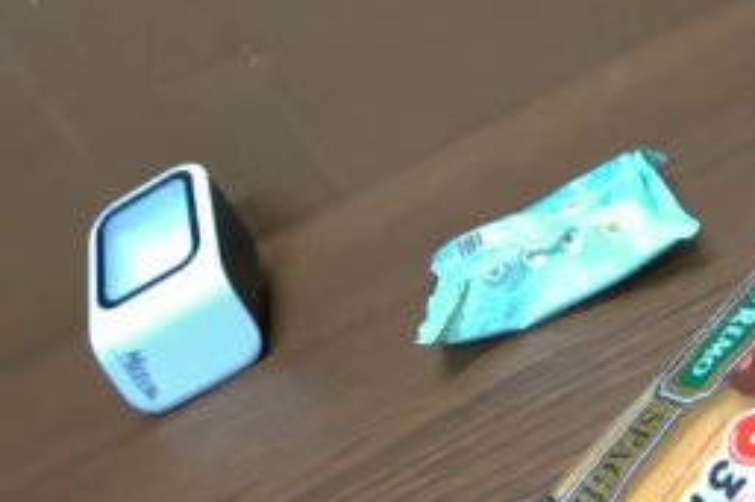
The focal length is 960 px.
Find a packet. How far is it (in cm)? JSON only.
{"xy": [521, 268], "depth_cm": 43.7}
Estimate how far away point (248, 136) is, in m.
0.671
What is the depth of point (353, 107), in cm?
65.8
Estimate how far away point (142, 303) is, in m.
0.539
